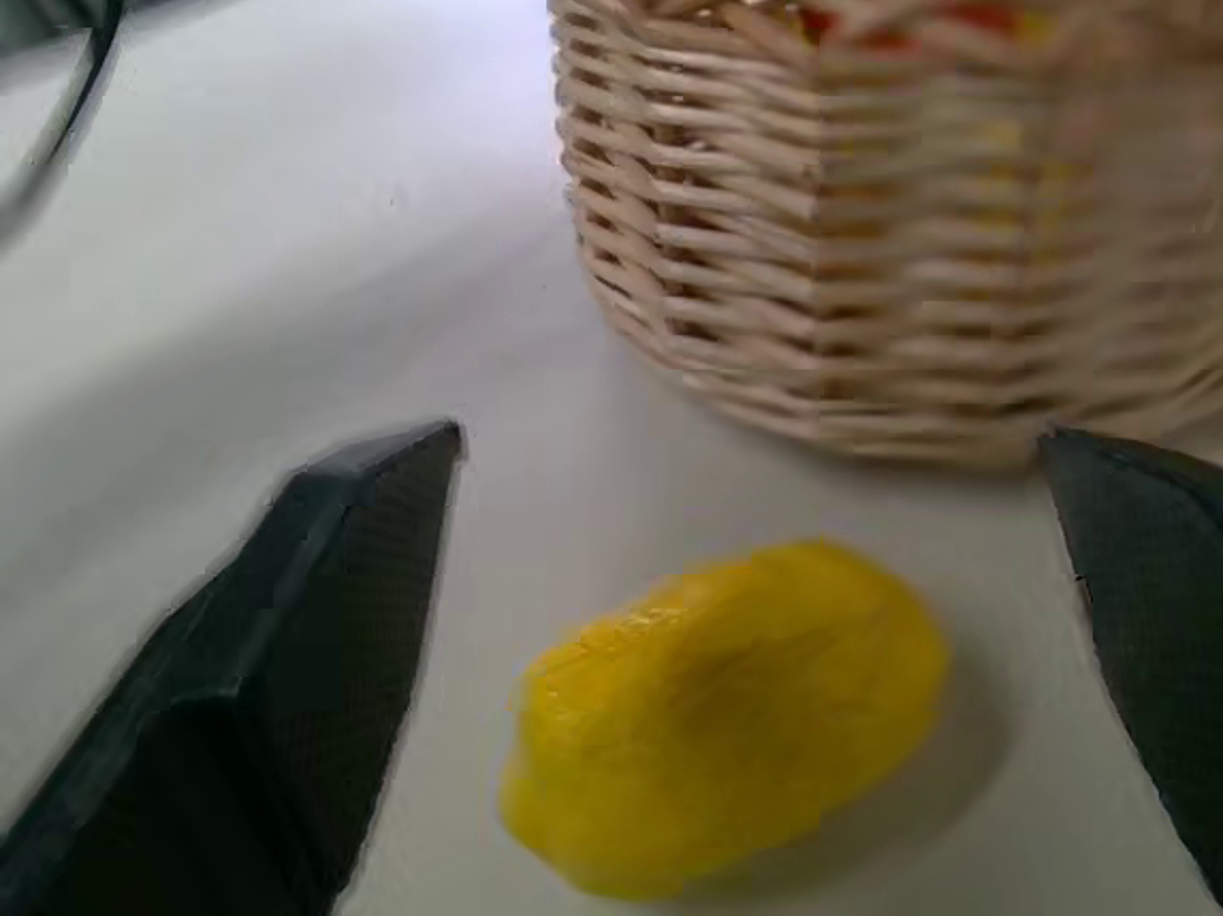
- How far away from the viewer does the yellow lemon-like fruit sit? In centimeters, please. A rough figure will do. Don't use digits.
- Twelve centimetres.
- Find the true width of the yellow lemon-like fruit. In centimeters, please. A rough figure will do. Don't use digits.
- Four centimetres.
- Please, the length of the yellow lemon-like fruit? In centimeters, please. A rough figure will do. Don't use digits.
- Seven centimetres.
